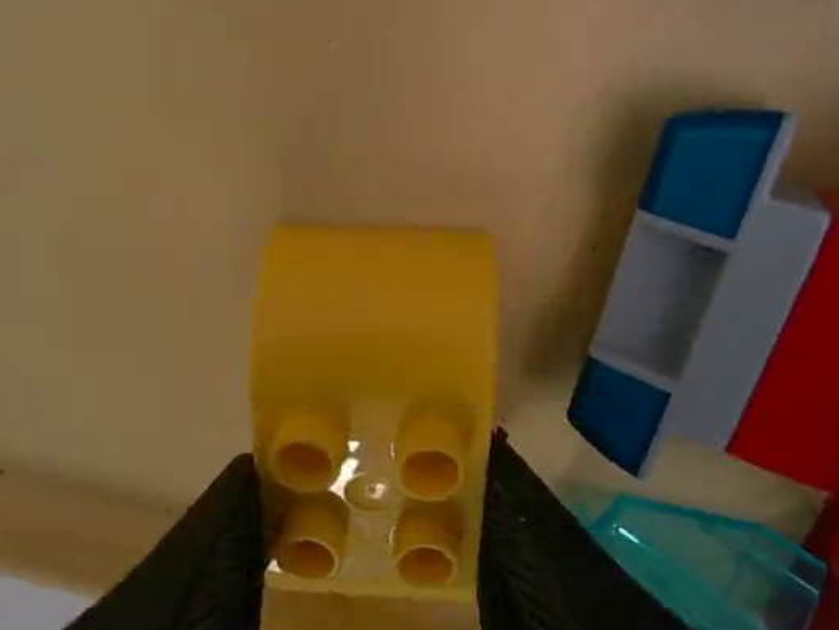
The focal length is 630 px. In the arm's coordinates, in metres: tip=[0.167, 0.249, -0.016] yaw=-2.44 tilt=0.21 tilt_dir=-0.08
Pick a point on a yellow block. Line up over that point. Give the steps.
Yellow block: at (374, 313)
Going straight down, the gripper lands at: (371, 481)
Offset right in the picture ≈ 0.001 m
Offset up in the picture ≈ 0.029 m
Picture right, in the arm's axes = (cos(yaw), sin(yaw)) = (cos(-2.44), sin(-2.44)) = (-0.764, -0.645)
Picture up, in the arm's axes = (-sin(yaw), cos(yaw)) = (0.645, -0.764)
Move = offset right × picture right + offset up × picture up = 0.001 × (-0.764, -0.645) + 0.029 × (0.645, -0.764) = (0.018, -0.023) m
New position = tip + move = (0.167, 0.249) + (0.018, -0.023) = (0.185, 0.226) m
Length of the move = √(0.018² + (-0.023)²) = 0.029 m
Already lined up (within 0.02 m)? 0.029 ≥ 0.02, so no
